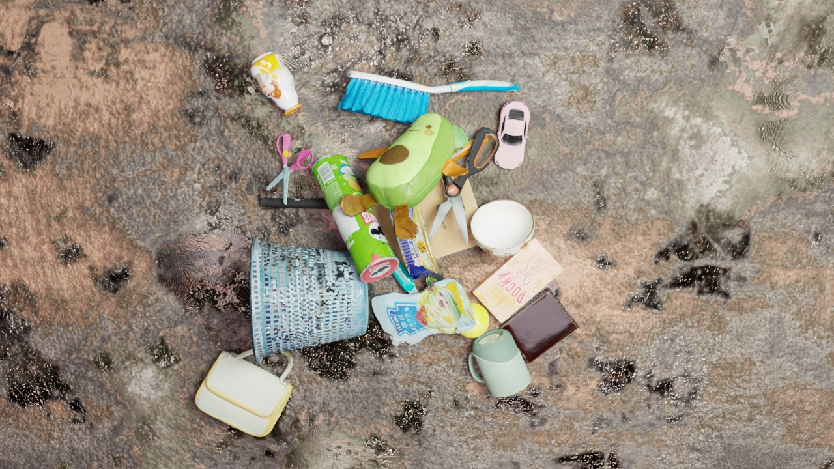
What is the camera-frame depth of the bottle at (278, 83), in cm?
106.7
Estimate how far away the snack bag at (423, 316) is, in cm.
111.4
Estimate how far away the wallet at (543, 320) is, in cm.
114.7
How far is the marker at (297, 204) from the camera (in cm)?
112.4
